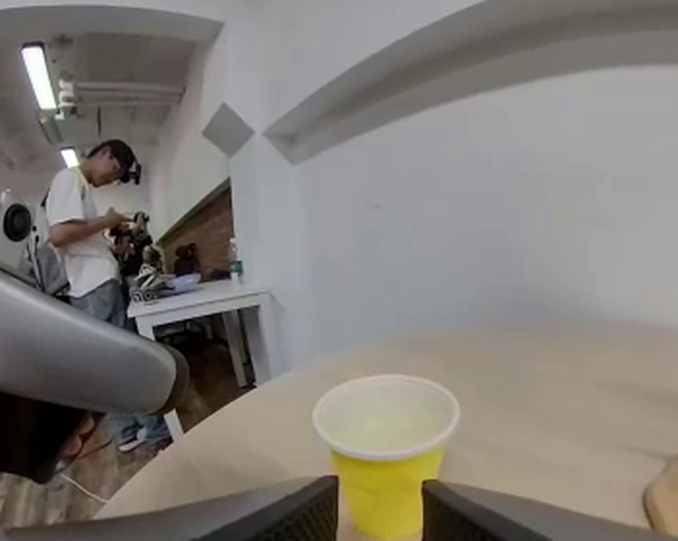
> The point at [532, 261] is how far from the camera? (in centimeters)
65.8
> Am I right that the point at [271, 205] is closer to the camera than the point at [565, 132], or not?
no
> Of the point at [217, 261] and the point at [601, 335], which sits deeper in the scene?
point at [217, 261]
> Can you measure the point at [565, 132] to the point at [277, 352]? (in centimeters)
134.4
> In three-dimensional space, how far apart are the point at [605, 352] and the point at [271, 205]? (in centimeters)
137.7
